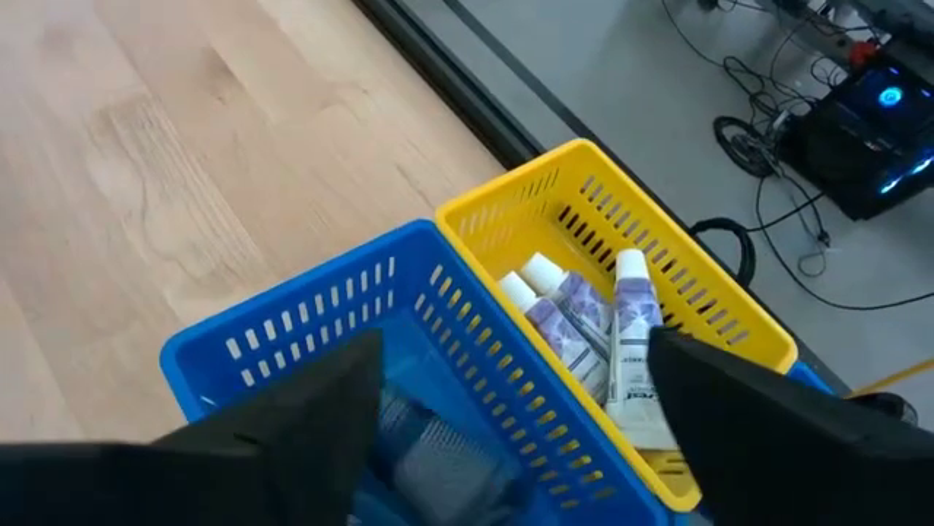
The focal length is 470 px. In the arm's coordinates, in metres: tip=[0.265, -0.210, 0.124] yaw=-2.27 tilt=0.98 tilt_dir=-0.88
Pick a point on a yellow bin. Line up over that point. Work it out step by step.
Yellow bin: at (565, 209)
Where the gripper would land: (422, 459)
Error right in the image: about 0.075 m
Error up in the image: about 0.141 m
Image right, in the arm's axes = (cos(yaw), sin(yaw)) = (cos(-2.27), sin(-2.27)) = (-0.644, -0.765)
Image up, in the arm's axes = (-sin(yaw), cos(yaw)) = (0.765, -0.644)
Move = error right * image right + error up * image up = 0.075 * (-0.644, -0.765) + 0.141 * (0.765, -0.644) = (0.060, -0.148) m
New position = tip + move = (0.265, -0.210) + (0.060, -0.148) = (0.325, -0.358) m
Distance to move = sqrt(0.060^2 + (-0.148)^2) = 0.160 m
Lined up before the move (within 0.02 m)? 0.160 >= 0.02, so no
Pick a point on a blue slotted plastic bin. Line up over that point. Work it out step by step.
Blue slotted plastic bin: at (400, 287)
Where the gripper would land: (422, 459)
Error right in the image: about -0.020 m
Error up in the image: about 0.070 m
Image right, in the arm's axes = (cos(yaw), sin(yaw)) = (cos(-2.27), sin(-2.27)) = (-0.644, -0.765)
Image up, in the arm's axes = (-sin(yaw), cos(yaw)) = (0.765, -0.644)
Move = error right * image right + error up * image up = -0.020 * (-0.644, -0.765) + 0.070 * (0.765, -0.644) = (0.066, -0.030) m
New position = tip + move = (0.265, -0.210) + (0.066, -0.030) = (0.331, -0.240) m
Distance to move = sqrt(0.066^2 + (-0.030)^2) = 0.072 m
Lined up before the move (within 0.02 m)? 0.072 >= 0.02, so no
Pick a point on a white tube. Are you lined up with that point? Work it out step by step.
White tube: at (634, 408)
Where the gripper would land: (422, 459)
Error right in the image: about 0.088 m
Error up in the image: about 0.019 m
Image right, in the arm's axes = (cos(yaw), sin(yaw)) = (cos(-2.27), sin(-2.27)) = (-0.644, -0.765)
Image up, in the arm's axes = (-sin(yaw), cos(yaw)) = (0.765, -0.644)
Move = error right * image right + error up * image up = 0.088 * (-0.644, -0.765) + 0.019 * (0.765, -0.644) = (-0.042, -0.080) m
New position = tip + move = (0.265, -0.210) + (-0.042, -0.080) = (0.223, -0.290) m
Distance to move = sqrt((-0.042)^2 + (-0.080)^2) = 0.090 m
Lined up (within 0.02 m)? 0.090 >= 0.02, so no
